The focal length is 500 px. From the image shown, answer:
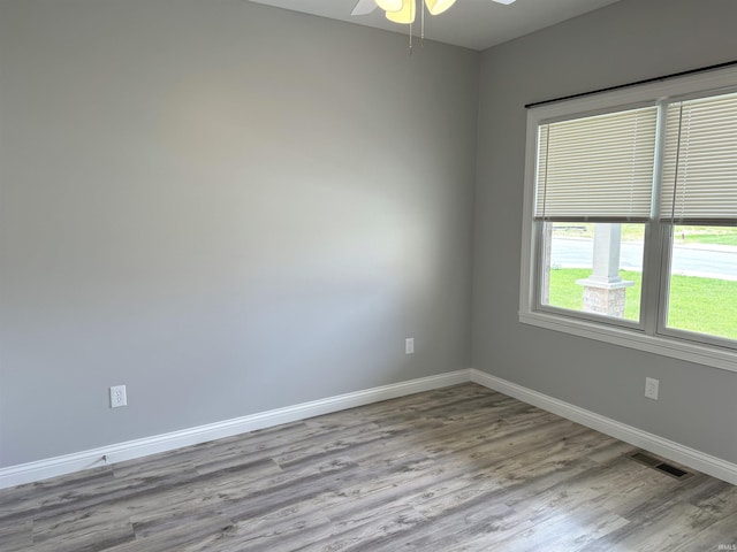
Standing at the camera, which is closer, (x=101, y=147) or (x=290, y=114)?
(x=101, y=147)

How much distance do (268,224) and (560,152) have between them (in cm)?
203

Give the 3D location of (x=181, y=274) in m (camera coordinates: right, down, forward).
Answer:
(-1.11, -0.01, 2.94)

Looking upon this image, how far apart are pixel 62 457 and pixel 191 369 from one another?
0.79 m

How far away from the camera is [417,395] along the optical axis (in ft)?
12.8

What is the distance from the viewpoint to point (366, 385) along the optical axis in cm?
369

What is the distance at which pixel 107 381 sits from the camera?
9.12 ft

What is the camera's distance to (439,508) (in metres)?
2.38

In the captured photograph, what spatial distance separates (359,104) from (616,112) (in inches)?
64.6

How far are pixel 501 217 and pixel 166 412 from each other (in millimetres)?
2728

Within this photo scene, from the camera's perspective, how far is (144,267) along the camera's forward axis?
283 centimetres

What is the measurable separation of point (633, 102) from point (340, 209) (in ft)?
6.29

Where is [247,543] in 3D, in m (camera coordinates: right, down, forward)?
(-0.52, 1.15, 2.13)

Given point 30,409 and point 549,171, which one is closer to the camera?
point 30,409

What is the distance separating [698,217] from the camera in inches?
105

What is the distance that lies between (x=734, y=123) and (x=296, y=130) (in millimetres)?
2432

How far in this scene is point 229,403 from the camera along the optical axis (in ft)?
10.4

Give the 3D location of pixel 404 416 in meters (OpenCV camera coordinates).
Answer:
(0.25, 0.99, 3.47)

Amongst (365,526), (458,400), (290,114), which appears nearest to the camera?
(365,526)

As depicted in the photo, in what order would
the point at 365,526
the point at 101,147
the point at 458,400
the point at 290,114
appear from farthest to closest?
the point at 458,400 > the point at 290,114 > the point at 101,147 > the point at 365,526

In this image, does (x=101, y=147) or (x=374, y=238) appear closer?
(x=101, y=147)

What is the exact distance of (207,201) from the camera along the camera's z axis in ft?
9.74

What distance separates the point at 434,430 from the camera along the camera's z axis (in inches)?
128
